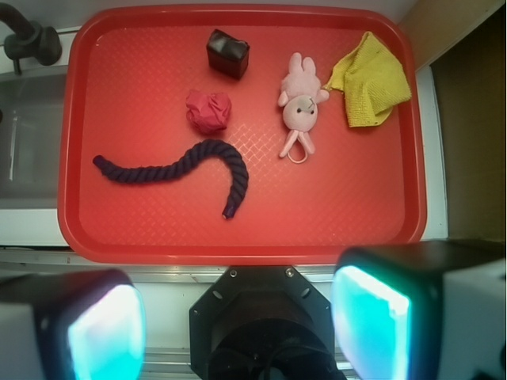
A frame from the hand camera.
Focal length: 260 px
What depth would a depth sensor at the camera report for the black box @ (226, 53)? Give it in cm. No need to be exact. Just the number.
Answer: 25
Can you measure the red tray @ (238, 252) to the yellow cloth @ (368, 80)? Give it in cm. No need to be exact. Just the number.
Answer: 23
For my lab report, what is the width of the red paper ball @ (208, 109)? Give it in cm. No need to be exact. Just the number.
Answer: 4
